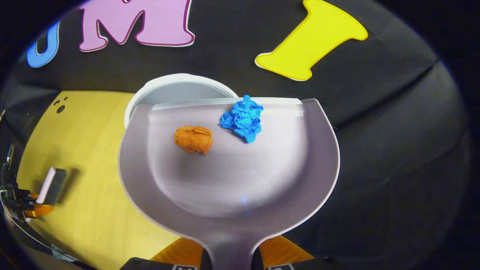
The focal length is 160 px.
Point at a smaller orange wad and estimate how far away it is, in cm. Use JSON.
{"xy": [194, 139], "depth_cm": 16.7}
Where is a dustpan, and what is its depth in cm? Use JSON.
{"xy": [229, 181], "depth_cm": 16.1}
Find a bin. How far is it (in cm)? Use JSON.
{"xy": [175, 92], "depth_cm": 33.9}
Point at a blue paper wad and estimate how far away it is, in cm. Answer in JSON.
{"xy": [242, 120], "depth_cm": 16.3}
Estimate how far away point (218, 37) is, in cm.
25.3
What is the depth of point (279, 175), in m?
0.159
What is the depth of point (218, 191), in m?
0.157
